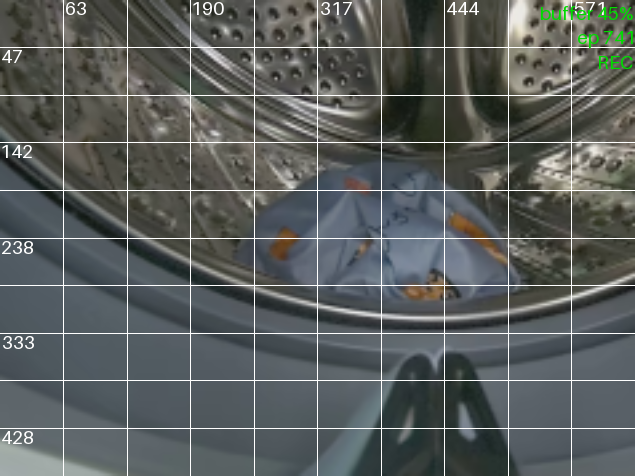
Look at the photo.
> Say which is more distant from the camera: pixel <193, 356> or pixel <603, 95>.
Pixel <603, 95>
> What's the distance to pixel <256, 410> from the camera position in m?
Approximately 0.190 metres
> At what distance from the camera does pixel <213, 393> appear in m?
Approximately 0.193 metres
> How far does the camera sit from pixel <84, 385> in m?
Approximately 0.173 metres
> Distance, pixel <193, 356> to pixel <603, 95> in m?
Approximately 0.350 metres
